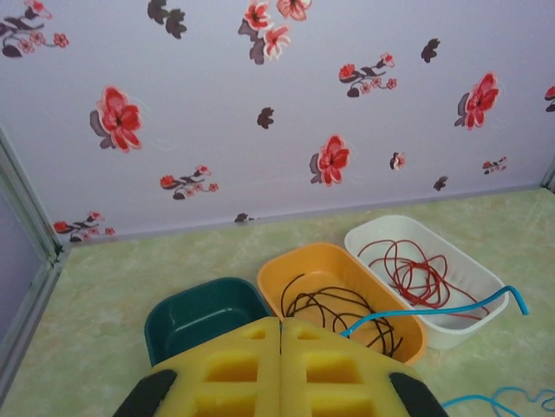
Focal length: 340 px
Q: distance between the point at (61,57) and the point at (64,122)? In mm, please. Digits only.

109

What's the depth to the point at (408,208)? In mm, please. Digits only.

779

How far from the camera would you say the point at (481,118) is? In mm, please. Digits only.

738

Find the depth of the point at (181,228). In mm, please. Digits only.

747

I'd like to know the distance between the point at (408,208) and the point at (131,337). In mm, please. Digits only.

619

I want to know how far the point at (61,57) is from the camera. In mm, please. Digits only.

531

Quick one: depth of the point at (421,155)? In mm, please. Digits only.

764

